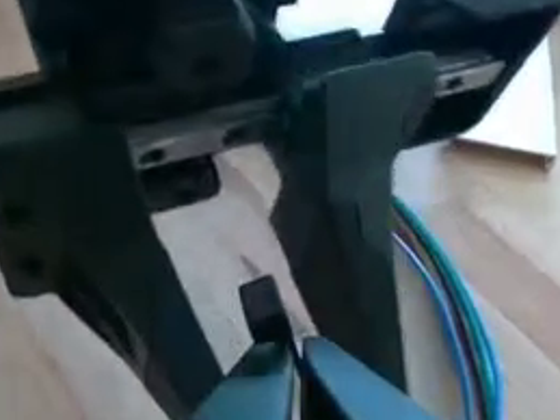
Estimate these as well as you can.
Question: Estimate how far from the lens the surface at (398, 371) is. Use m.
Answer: 0.126

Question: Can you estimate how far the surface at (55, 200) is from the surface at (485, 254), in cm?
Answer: 19.6

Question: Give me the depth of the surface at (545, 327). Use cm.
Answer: 25.1

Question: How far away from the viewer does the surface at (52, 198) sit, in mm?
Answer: 123

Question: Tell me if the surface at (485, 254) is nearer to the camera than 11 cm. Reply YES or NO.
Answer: NO.

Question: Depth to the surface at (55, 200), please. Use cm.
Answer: 12.3

